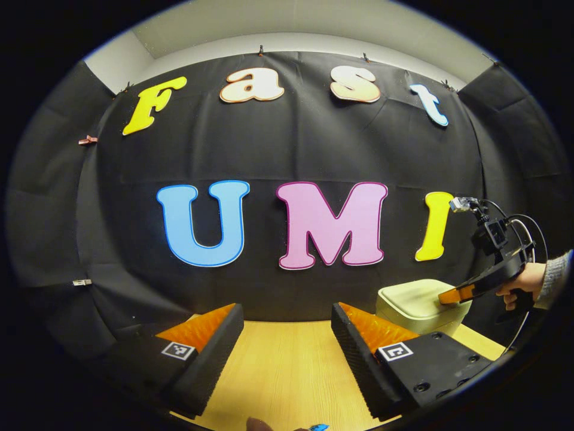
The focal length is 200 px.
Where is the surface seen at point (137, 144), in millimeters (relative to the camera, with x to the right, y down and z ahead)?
(-636, -348, 576)

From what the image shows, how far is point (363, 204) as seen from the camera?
567 millimetres

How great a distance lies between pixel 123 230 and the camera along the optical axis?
0.570 m

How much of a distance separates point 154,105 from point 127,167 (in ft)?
1.182

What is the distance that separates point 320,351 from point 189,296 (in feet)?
1.713

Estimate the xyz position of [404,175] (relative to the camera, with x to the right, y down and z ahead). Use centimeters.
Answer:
(41.3, -16.0, 56.9)

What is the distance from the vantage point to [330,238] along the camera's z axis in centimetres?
57.1

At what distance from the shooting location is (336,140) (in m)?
0.576

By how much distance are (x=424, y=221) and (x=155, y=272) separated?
3.356ft

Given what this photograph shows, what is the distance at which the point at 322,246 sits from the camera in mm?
571

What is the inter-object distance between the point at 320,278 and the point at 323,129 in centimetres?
55.9

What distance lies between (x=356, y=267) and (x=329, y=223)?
0.195m

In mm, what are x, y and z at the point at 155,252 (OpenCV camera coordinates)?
(-485, 152, 573)

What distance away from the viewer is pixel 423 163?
569mm

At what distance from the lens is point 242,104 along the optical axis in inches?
22.86

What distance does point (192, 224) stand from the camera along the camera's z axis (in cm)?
56.9

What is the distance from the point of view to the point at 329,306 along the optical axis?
1.975 feet

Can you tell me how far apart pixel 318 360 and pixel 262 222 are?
0.519 meters
